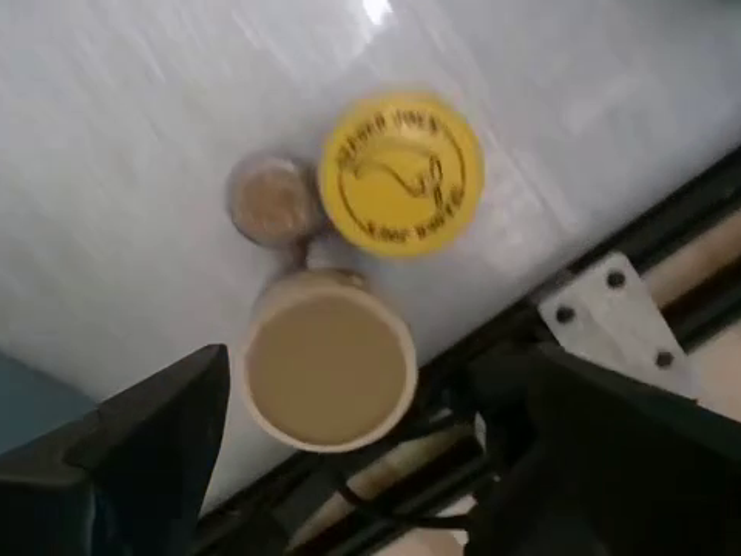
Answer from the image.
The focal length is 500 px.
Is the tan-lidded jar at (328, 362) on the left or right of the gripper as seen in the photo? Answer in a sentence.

From the hand's current position, the tan-lidded jar at (328, 362) is to the left.

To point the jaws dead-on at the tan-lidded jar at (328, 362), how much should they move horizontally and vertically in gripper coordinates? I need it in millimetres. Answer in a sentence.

To center the tan-lidded jar at (328, 362) on the tool axis, the gripper moves 14 millimetres left and 28 millimetres down.

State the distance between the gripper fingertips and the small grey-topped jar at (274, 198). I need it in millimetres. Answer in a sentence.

The separation between the fingertips and the small grey-topped jar at (274, 198) measures 110 millimetres.

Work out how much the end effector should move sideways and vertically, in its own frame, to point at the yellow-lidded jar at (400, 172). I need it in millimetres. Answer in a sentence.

The alignment correction needed for the yellow-lidded jar at (400, 172) in the tool frame is 7 millimetres right and 34 millimetres up.

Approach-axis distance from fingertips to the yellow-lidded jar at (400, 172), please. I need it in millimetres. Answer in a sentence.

Ignoring sideways offset, the yellow-lidded jar at (400, 172) is ahead of the fingertips along the approach axis by 50 millimetres.

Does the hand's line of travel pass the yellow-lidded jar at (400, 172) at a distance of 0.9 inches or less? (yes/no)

No

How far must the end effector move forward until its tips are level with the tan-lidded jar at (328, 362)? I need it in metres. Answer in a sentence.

The gripper's remaining advance to be level with the tan-lidded jar at (328, 362) is 0.049 metres.

